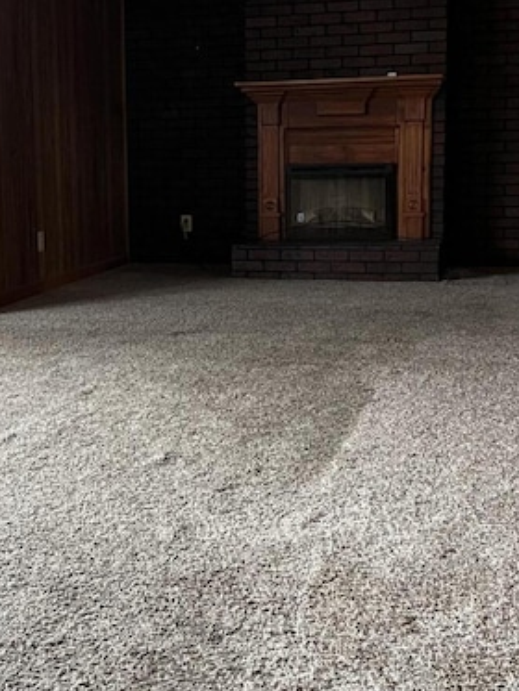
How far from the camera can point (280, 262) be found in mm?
7165

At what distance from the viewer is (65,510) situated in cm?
264

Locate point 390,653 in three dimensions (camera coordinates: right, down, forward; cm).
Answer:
(21, 50, 197)

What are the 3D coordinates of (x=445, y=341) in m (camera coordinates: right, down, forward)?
(0.73, -0.02, 4.78)

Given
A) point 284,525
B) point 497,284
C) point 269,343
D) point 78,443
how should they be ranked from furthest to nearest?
point 497,284 > point 269,343 > point 78,443 > point 284,525

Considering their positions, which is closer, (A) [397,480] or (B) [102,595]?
(B) [102,595]

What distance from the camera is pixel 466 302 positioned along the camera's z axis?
19.3ft

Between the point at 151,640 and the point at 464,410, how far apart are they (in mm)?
1821

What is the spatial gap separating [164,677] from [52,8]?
5.44m

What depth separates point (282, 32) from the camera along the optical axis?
726 cm

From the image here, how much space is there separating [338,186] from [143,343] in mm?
2986

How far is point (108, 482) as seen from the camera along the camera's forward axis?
285 centimetres

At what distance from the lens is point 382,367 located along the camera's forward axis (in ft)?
14.0

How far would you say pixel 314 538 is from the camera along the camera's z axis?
250 cm

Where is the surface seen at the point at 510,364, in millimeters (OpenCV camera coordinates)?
(885, 61, 4302)

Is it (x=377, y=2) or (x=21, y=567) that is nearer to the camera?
(x=21, y=567)

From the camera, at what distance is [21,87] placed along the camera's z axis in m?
6.20

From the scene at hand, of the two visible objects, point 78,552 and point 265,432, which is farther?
point 265,432

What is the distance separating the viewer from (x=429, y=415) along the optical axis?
3539 mm

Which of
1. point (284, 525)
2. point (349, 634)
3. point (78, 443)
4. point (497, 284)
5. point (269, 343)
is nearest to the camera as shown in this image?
point (349, 634)

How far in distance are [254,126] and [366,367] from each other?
3.50 metres

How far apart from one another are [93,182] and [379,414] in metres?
4.26

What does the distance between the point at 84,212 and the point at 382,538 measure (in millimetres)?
5074
